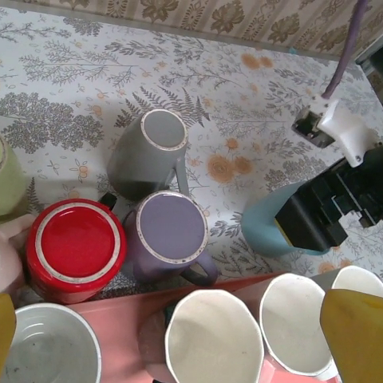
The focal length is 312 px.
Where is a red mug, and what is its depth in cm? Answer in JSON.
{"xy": [76, 249], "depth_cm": 25.9}
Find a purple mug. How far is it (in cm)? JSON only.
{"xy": [167, 232], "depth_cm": 29.2}
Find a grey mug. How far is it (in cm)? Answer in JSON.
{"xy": [152, 148], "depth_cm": 30.5}
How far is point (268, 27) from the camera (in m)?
0.63
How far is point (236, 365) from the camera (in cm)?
24.8
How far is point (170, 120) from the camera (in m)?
0.33
